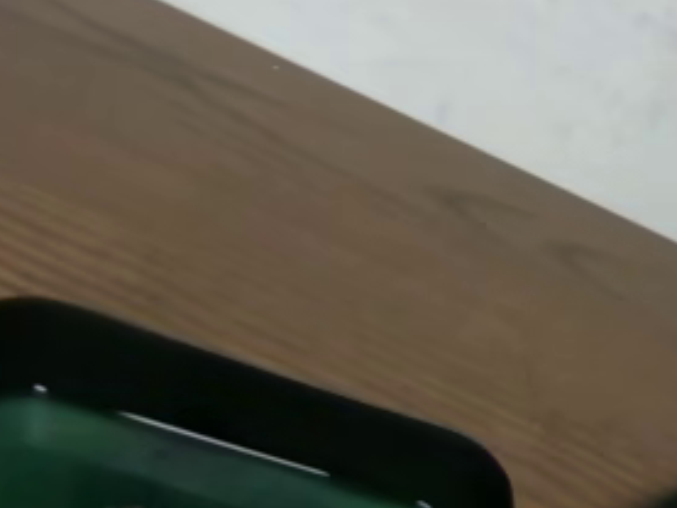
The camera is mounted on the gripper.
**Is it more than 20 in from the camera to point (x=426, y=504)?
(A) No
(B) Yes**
A

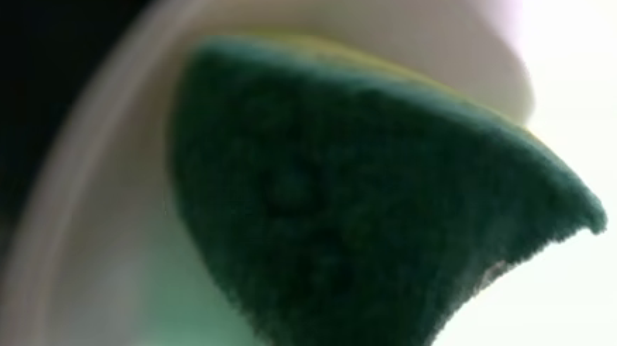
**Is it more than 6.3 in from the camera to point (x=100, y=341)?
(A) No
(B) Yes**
A

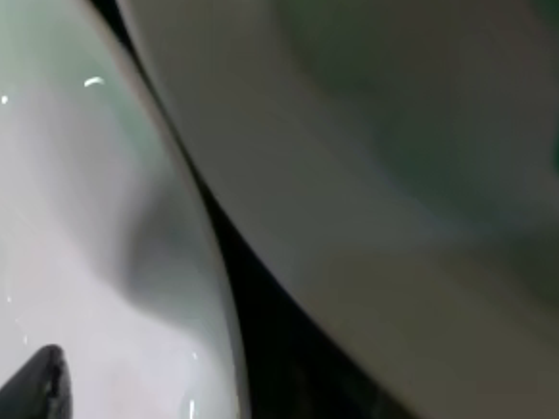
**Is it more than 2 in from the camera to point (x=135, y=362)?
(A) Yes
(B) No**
A

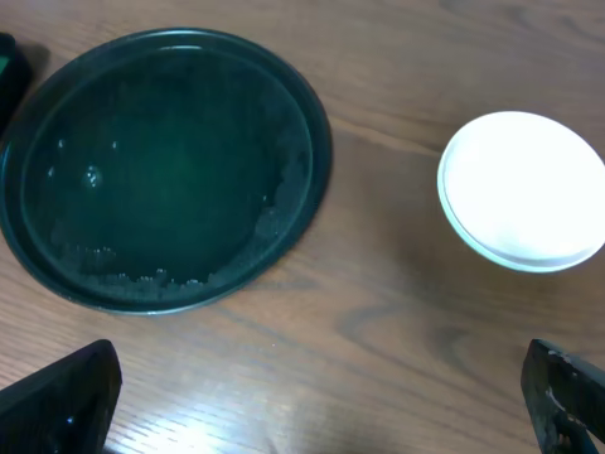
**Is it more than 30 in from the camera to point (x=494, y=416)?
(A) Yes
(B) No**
B

